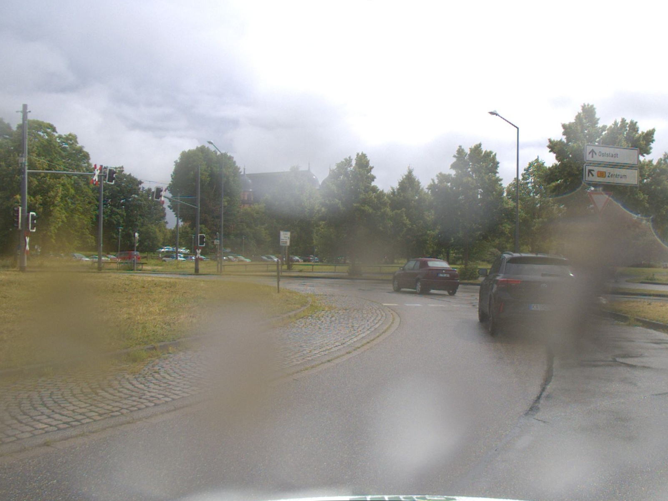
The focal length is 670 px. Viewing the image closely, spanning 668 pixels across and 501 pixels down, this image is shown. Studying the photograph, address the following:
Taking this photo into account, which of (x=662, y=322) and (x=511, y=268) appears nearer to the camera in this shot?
(x=511, y=268)

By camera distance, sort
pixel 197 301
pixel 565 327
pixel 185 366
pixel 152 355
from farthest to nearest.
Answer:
1. pixel 197 301
2. pixel 565 327
3. pixel 152 355
4. pixel 185 366

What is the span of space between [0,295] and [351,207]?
38065mm

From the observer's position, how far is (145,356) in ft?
27.4

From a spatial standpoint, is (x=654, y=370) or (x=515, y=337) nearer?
(x=654, y=370)

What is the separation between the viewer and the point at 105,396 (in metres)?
6.53

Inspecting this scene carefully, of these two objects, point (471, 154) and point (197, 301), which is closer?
point (197, 301)

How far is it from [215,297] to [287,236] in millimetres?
38303

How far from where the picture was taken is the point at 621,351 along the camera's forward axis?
10783mm

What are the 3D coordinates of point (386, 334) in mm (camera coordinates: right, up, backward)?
(944, -1432, -12027)

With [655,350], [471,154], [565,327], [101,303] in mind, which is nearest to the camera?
[655,350]

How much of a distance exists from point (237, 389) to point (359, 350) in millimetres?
3345

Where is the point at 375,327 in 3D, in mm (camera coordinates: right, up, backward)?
(789, -1392, -12734)

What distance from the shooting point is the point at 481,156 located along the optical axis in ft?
152

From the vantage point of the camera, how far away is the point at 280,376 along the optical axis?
789cm

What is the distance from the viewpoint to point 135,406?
6.22 metres

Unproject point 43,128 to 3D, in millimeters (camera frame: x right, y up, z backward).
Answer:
(-27519, 11035, -65363)

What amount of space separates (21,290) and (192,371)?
40.5ft

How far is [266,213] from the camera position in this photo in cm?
6735

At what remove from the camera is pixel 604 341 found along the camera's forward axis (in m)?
11.9

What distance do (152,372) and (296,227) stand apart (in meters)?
56.4

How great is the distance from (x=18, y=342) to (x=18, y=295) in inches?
345

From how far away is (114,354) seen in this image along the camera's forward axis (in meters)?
8.27
